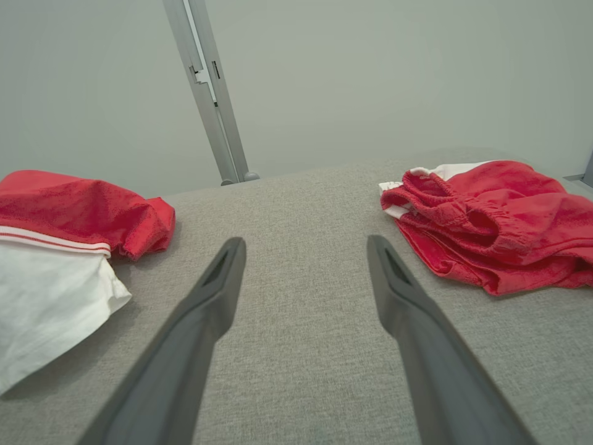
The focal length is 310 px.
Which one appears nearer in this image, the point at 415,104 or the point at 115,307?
the point at 115,307

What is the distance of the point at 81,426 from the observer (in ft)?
0.58

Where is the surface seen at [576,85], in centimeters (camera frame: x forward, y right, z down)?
(59.7, 57.2, -27.9)

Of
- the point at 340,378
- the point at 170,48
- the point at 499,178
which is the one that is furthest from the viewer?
the point at 170,48

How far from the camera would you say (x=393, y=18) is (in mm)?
519

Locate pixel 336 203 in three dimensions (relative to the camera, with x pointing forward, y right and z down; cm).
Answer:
(34.0, 4.5, -2.1)

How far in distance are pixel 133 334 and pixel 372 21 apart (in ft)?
1.91

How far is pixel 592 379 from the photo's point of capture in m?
0.16

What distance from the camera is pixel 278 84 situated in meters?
0.56

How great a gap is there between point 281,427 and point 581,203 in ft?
0.84

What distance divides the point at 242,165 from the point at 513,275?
1.741 ft

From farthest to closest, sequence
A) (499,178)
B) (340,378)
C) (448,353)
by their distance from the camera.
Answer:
(499,178)
(340,378)
(448,353)

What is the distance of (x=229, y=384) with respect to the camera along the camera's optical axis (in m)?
0.18

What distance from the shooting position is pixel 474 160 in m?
0.39

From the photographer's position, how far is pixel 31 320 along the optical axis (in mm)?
192

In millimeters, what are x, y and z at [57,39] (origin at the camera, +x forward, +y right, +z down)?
(502, -414, -316)

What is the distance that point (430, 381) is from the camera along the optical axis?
0.06m

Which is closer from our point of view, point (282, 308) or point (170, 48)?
point (282, 308)

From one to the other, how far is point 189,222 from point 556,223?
341mm

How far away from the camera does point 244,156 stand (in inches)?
24.91

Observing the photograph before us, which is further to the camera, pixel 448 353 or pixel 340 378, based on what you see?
pixel 340 378

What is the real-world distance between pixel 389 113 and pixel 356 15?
185mm

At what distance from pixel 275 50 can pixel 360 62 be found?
0.16m
